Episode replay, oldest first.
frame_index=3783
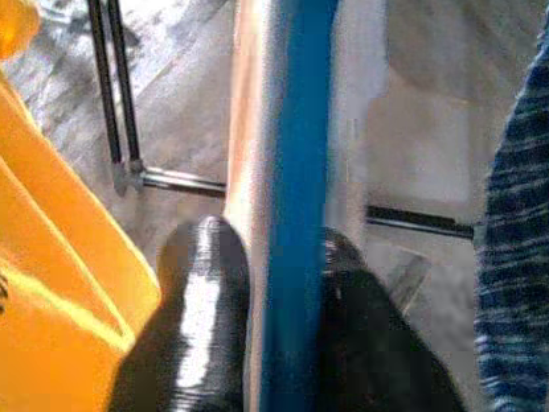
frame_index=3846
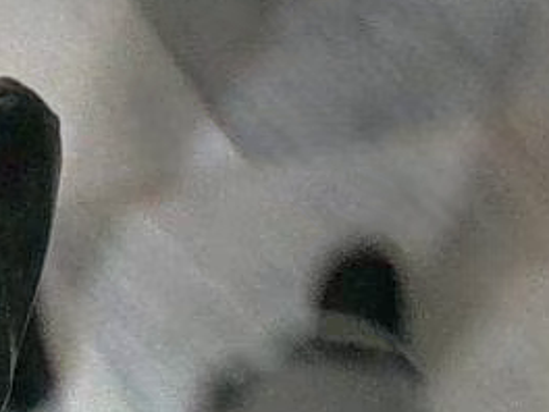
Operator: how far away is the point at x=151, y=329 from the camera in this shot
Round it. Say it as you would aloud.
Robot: Sixty-six centimetres
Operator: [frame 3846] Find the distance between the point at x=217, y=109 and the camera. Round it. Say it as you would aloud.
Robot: Sixty-three centimetres
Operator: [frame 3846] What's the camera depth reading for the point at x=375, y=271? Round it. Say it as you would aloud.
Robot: Sixty-three centimetres
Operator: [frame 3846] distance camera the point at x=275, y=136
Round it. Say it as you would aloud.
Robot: Sixty-three centimetres
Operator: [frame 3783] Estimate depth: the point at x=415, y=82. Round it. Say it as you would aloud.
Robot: Ninety-eight centimetres
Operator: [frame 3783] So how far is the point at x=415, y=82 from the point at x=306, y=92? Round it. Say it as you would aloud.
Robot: Ninety-five centimetres
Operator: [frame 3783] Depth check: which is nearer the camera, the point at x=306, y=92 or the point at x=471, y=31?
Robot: The point at x=306, y=92
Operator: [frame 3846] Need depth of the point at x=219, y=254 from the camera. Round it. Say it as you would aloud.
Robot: Sixty-five centimetres
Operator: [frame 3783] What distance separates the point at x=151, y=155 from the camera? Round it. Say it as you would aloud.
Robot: Ninety-four centimetres
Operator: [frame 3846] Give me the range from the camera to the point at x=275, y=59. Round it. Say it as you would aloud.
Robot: Sixty-two centimetres
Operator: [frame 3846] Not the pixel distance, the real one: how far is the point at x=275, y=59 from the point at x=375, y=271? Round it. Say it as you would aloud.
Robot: Seventeen centimetres
